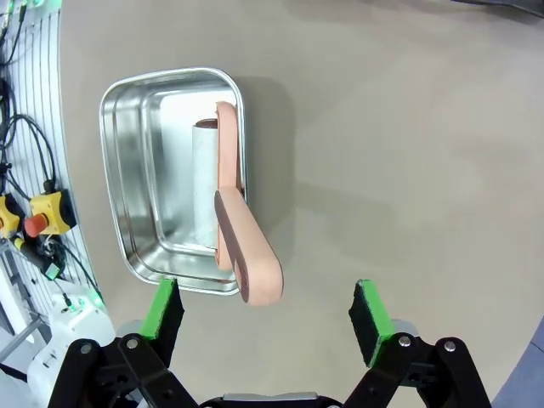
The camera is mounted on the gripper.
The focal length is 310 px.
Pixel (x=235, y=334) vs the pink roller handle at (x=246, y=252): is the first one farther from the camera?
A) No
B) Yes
B
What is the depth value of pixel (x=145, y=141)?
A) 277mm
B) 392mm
A
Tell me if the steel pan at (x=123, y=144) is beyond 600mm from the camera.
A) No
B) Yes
A
